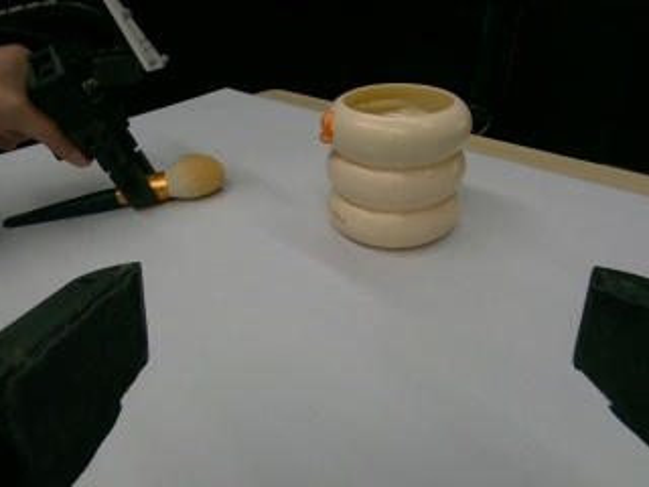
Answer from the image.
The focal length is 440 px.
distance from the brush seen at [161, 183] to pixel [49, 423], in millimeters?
Roughly 363 millimeters in a straight line.
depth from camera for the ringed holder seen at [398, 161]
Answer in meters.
The ringed holder seen at [398, 161] sits about 0.285 meters away.
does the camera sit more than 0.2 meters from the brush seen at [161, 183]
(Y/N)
Y
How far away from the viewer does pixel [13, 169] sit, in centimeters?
Its depth is about 48.9 centimeters.
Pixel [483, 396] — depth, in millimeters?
Roughly 221 millimeters.
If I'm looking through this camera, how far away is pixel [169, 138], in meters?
0.542 meters from the camera.
